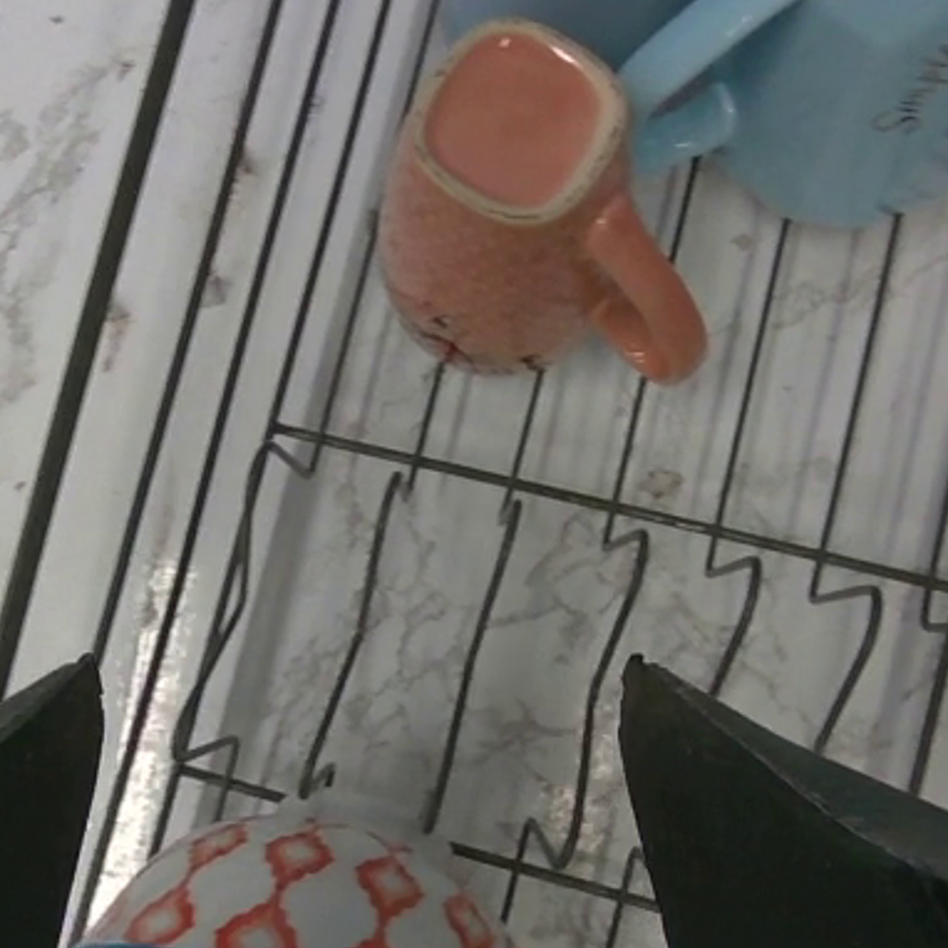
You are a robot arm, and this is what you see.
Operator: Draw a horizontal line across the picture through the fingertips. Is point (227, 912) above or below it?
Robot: below
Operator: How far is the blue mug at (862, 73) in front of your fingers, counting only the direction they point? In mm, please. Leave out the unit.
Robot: 141
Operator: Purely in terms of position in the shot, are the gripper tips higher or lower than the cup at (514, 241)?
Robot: lower
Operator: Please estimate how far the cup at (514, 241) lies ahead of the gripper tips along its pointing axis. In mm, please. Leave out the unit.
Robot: 109
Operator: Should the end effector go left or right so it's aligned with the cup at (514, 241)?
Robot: right
